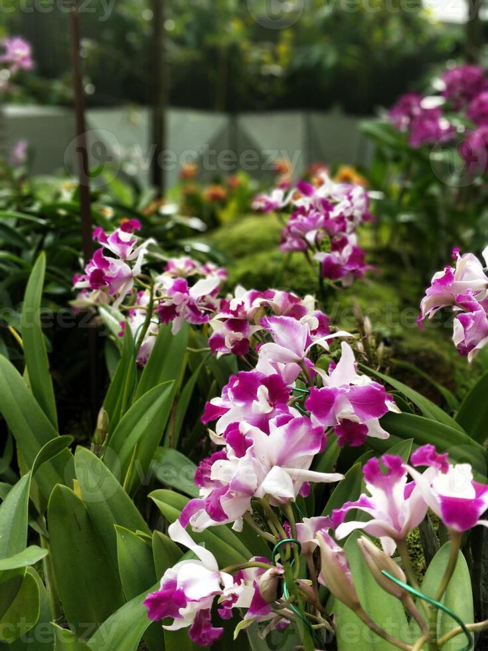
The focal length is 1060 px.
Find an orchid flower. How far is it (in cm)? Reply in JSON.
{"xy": [384, 503], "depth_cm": 78.0}
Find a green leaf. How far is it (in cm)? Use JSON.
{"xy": [36, 343], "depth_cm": 119.9}
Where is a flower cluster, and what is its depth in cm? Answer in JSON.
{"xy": [323, 224], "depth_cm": 129.6}
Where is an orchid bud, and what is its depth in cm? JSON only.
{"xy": [336, 571], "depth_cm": 77.6}
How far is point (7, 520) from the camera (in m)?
1.00
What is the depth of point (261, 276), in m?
1.86
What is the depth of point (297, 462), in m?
0.86
